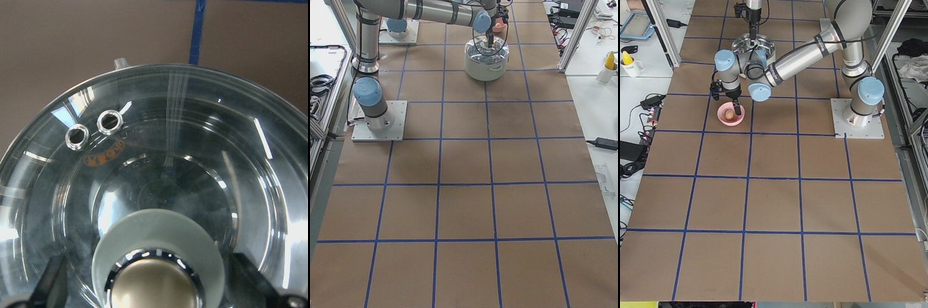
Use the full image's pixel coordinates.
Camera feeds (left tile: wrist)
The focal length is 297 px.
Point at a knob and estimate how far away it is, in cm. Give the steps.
Location: (155, 290)
Edge pixels: (113, 283), (193, 283)
Size in pixels = 193 − 113 = 80 px
Physical size ≈ 3.4 cm
Distance = focal length × physical size / size in pixels = 297 × 3.4 / 80 = 12.6 cm
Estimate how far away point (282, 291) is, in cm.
20.3
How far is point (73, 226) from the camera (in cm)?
25.6
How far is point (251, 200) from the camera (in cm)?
23.4
